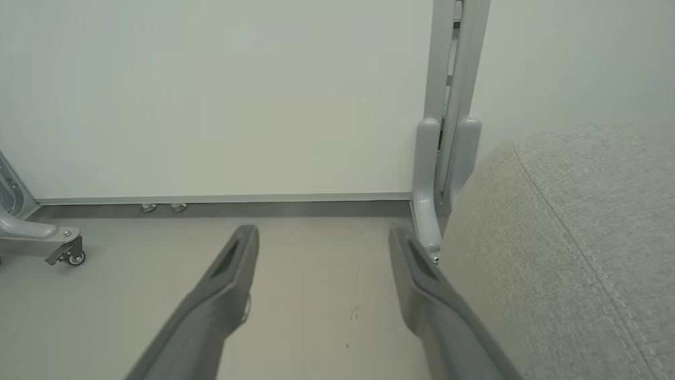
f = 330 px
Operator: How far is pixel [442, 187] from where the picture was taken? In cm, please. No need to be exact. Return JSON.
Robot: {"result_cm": 67}
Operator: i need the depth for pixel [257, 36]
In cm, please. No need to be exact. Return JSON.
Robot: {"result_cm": 55}
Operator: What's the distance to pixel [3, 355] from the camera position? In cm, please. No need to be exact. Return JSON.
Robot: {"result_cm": 51}
